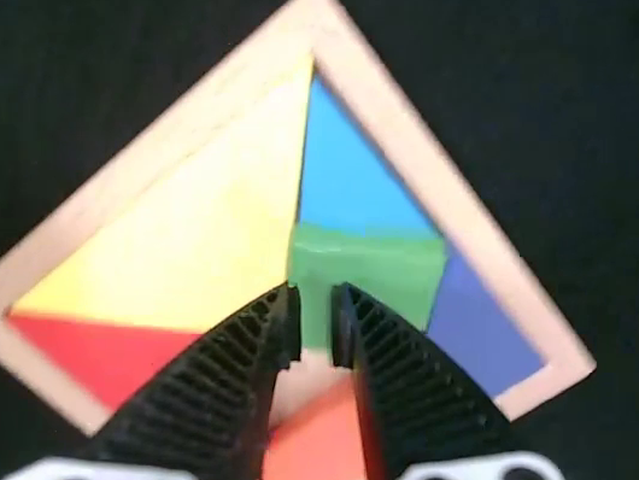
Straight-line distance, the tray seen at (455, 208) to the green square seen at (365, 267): 28 mm.
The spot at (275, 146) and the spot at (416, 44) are 42 mm apart.
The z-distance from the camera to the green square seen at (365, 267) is 141 mm.
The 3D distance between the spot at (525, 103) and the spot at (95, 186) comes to 109 mm.
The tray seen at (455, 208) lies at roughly 143 mm from the camera.
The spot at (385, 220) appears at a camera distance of 144 mm.
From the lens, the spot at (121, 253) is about 146 mm away.
